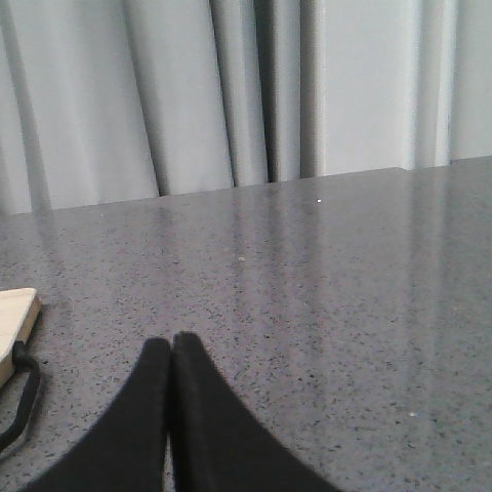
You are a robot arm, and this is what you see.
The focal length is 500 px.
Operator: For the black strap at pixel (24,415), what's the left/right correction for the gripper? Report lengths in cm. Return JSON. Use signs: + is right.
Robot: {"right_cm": -8.0}
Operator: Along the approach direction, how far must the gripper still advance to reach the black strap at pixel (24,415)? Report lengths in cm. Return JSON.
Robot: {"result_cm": 11.9}
